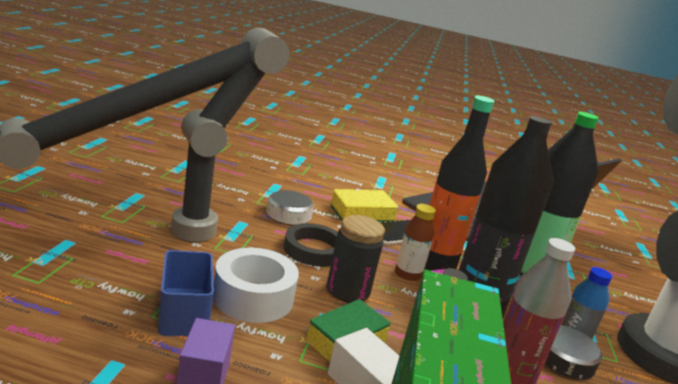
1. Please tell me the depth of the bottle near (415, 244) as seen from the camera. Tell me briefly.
In camera coordinates, the bottle near (415, 244) has a depth of 908 millimetres.
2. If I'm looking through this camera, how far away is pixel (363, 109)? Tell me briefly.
The camera is separated from pixel (363, 109) by 1895 millimetres.
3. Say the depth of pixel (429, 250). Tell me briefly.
Pixel (429, 250) is at a depth of 926 millimetres.
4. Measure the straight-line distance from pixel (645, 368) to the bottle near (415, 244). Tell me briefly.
Measured in 3D, the distance from pixel (645, 368) to the bottle near (415, 244) is 375 millimetres.
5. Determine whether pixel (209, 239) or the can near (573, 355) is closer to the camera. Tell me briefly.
For pixel (209, 239) versus the can near (573, 355), closer to the camera is the can near (573, 355).
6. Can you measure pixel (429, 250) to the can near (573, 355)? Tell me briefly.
Pixel (429, 250) and the can near (573, 355) sit about 266 millimetres from each other.
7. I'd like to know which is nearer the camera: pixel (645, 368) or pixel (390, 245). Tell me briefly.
Of pixel (645, 368) and pixel (390, 245), the shallower in depth is pixel (645, 368).
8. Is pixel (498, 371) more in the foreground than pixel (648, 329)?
Yep
